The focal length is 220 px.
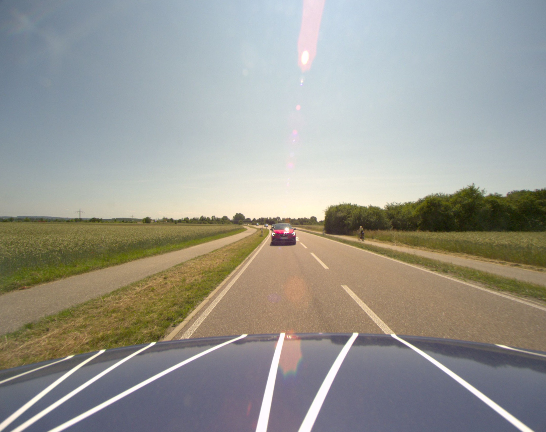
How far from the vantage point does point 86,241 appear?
12810mm

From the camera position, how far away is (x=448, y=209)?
32.5m

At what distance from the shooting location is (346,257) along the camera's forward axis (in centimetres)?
983

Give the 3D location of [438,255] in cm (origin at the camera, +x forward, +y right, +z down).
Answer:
(1314, 1062, 255)

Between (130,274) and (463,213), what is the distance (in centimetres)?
4174

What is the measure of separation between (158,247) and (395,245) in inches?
782

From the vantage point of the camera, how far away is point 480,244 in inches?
473

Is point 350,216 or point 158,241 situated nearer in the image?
point 158,241

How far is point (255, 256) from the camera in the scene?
11124 millimetres

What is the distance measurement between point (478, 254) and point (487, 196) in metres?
35.7

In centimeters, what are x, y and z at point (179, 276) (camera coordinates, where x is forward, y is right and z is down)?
(733, -312, 204)

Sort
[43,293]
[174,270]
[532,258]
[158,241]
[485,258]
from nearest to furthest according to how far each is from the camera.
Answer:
[43,293] → [174,270] → [532,258] → [485,258] → [158,241]

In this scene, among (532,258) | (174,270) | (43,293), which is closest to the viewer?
(43,293)

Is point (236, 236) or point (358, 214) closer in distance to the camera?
point (236, 236)

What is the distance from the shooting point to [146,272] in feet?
28.8

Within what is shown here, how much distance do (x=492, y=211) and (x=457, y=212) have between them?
497cm

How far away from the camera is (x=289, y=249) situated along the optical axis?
13.8 meters

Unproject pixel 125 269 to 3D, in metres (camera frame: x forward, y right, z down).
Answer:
(9.58, -6.37, 2.32)

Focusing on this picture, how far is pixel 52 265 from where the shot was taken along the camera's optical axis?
29.2 feet

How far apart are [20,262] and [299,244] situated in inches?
555

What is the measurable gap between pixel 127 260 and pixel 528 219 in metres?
49.0

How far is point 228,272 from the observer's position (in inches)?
294

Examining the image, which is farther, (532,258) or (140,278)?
(532,258)
